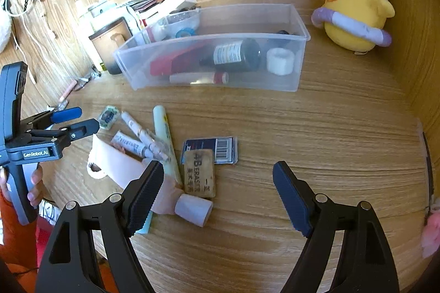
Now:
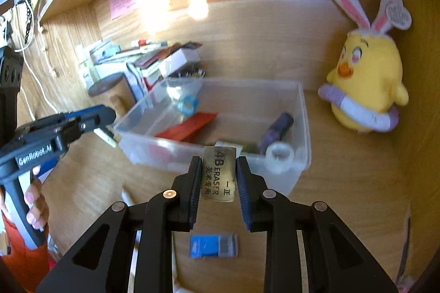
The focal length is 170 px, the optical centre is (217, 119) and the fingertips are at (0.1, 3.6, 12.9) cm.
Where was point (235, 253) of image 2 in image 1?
[234, 158]
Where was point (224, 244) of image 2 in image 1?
[222, 148]
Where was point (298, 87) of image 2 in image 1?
[290, 5]
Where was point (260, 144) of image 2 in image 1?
[261, 50]
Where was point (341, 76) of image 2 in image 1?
[329, 0]
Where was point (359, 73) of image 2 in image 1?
out of view
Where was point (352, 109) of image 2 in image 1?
[343, 21]
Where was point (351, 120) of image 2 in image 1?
[344, 31]
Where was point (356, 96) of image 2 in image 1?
[345, 12]
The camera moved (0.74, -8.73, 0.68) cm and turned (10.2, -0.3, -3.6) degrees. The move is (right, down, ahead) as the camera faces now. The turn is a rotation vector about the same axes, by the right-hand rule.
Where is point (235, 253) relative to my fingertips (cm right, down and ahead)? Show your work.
In image 1: (234, 158)
Lens distortion: too large to triangulate
Depth by eye ≈ 13.9 cm
Right of the camera ≈ 1.9 cm
Down from the camera ≈ 14.2 cm
From the fingertips = (right, down, depth) − fingertips = (1.9, 14.2, 13.9) − (0.1, 3.6, 12.9) = (1.8, 10.6, 1.0) cm
Between the fingers? no
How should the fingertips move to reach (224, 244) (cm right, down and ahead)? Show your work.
In image 1: (222, 148)
Lens distortion: too large to triangulate
Depth by eye ≈ 14.4 cm
Right of the camera ≈ 0.8 cm
Down from the camera ≈ 13.2 cm
From the fingertips = (right, down, depth) − fingertips = (0.8, 13.2, 14.4) − (0.1, 3.6, 12.9) = (0.7, 9.6, 1.5) cm
Between the fingers? no
